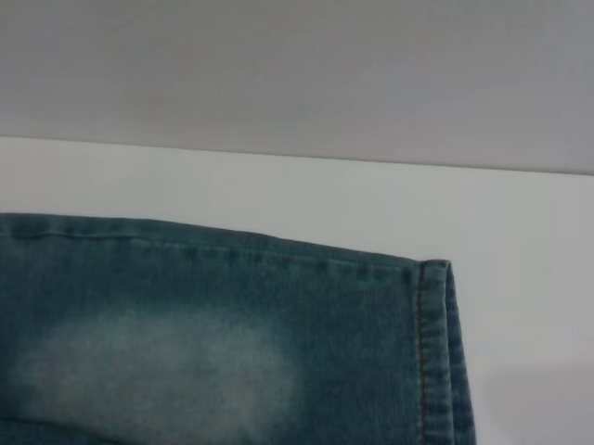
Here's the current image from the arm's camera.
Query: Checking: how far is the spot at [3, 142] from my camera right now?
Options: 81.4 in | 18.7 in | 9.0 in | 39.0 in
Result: 18.7 in
